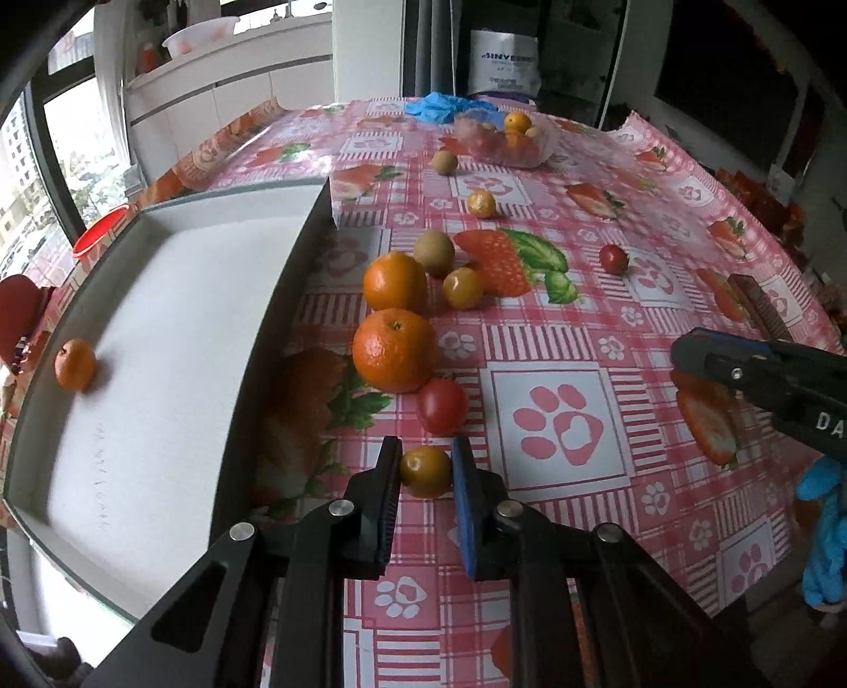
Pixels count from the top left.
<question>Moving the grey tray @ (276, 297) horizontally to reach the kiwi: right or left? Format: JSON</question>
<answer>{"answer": "right"}</answer>
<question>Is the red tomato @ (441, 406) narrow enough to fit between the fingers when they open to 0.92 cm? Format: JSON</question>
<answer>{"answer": false}</answer>
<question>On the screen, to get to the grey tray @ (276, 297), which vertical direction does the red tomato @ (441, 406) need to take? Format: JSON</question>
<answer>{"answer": "up"}</answer>
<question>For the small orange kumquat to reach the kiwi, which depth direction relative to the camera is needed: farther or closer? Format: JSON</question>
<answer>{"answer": "farther"}</answer>
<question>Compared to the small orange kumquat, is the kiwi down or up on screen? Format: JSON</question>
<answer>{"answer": "up"}</answer>
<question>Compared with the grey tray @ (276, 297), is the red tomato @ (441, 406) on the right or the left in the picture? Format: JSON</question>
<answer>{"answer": "right"}</answer>
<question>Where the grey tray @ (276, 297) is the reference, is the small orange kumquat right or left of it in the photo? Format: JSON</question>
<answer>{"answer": "right"}</answer>
